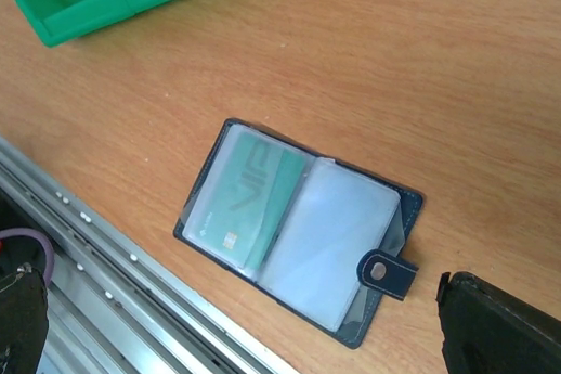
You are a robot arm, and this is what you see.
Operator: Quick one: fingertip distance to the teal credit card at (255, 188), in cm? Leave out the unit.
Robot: 20.9
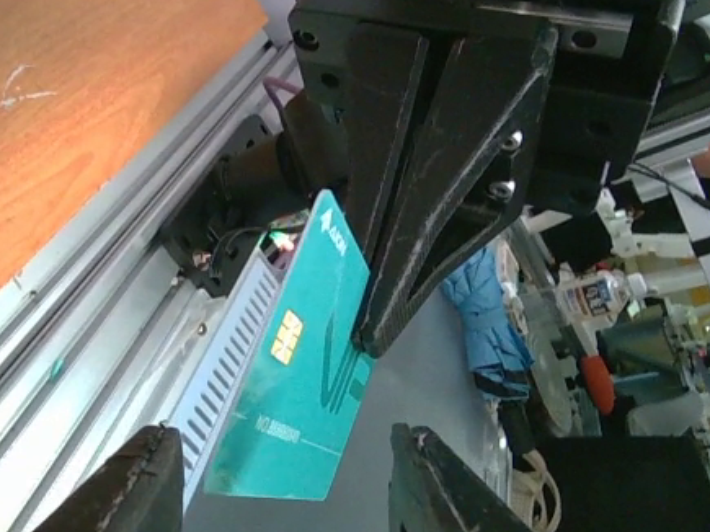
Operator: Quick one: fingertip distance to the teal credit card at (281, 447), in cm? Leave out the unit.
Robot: 2.9
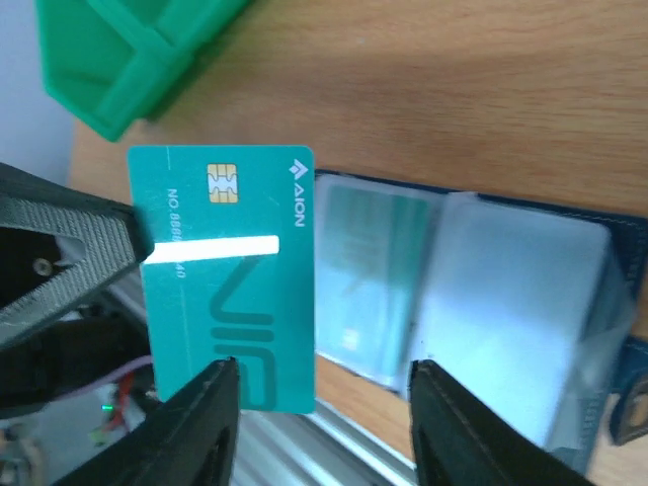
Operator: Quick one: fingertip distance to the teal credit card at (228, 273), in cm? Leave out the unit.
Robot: 4.3
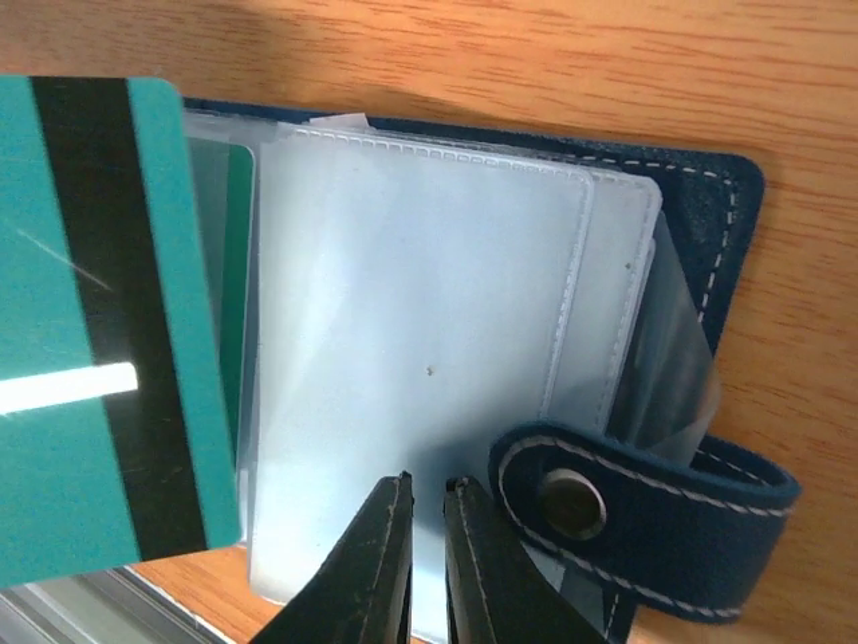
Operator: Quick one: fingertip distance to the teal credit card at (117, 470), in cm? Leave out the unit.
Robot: 5.5
